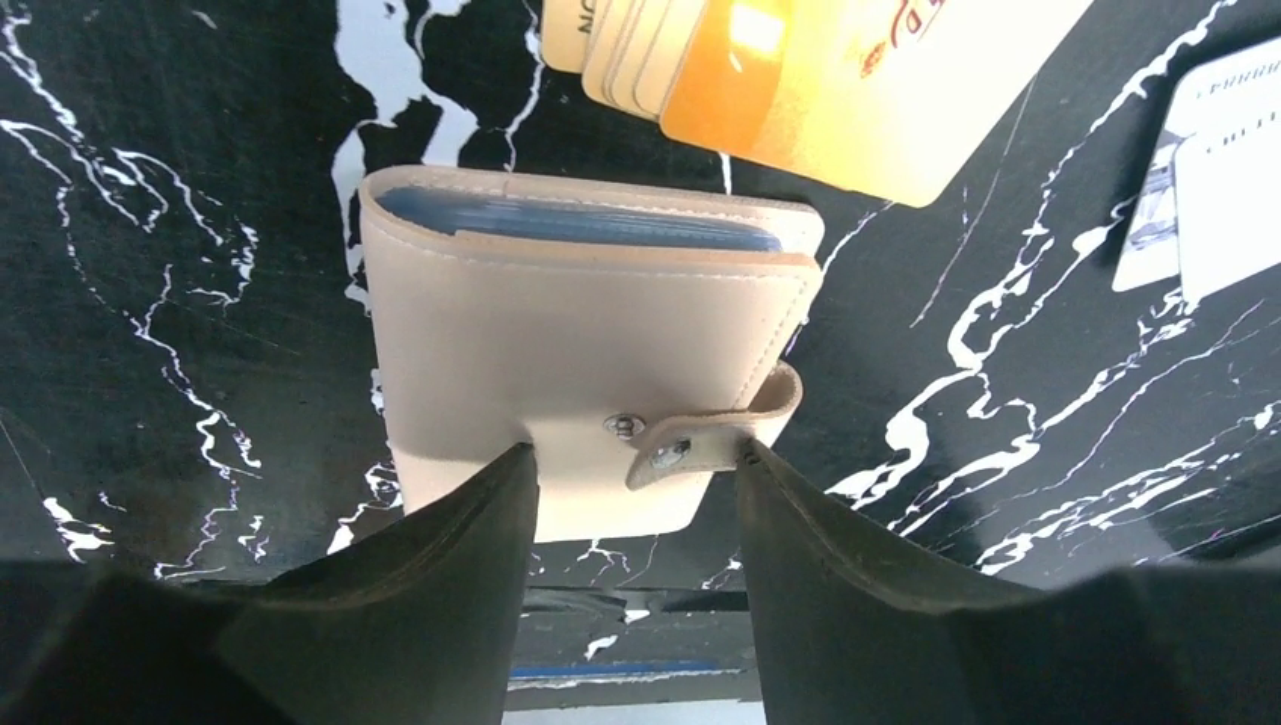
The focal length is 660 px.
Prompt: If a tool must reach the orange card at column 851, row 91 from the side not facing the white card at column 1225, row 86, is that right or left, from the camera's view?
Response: left

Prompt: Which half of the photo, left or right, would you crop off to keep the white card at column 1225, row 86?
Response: left

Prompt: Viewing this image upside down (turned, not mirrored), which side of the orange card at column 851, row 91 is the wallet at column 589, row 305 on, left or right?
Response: right

